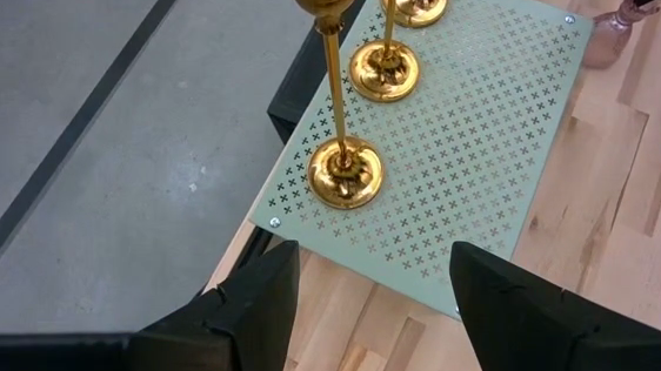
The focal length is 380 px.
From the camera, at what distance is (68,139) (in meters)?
1.488

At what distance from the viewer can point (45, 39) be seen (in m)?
1.631

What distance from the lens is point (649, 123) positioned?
0.469m

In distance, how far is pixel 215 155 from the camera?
4.609 feet

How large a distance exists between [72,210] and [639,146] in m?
1.634

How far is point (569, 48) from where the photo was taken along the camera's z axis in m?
0.359

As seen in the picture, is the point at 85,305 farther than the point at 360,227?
Yes

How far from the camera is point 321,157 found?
33.5 cm

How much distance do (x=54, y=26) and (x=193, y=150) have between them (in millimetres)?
891

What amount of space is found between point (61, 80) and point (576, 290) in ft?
6.120

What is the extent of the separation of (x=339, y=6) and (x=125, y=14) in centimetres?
186.5

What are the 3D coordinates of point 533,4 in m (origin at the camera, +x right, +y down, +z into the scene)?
(0.204, -0.183, 0.376)

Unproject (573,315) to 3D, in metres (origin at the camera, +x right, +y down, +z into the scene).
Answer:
(0.041, 0.022, 0.063)

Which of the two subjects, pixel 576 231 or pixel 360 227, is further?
pixel 576 231

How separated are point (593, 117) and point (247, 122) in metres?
1.159

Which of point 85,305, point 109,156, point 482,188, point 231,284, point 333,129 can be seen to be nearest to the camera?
point 231,284

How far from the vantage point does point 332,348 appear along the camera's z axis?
1.409ft

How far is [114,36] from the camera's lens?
160.2 centimetres

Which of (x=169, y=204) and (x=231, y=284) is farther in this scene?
(x=169, y=204)

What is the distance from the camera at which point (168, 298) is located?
1280 millimetres

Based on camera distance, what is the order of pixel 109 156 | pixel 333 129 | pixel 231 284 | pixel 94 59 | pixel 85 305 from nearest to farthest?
1. pixel 231 284
2. pixel 333 129
3. pixel 85 305
4. pixel 109 156
5. pixel 94 59

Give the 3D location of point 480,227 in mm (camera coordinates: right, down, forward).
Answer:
(128, 36, 320)
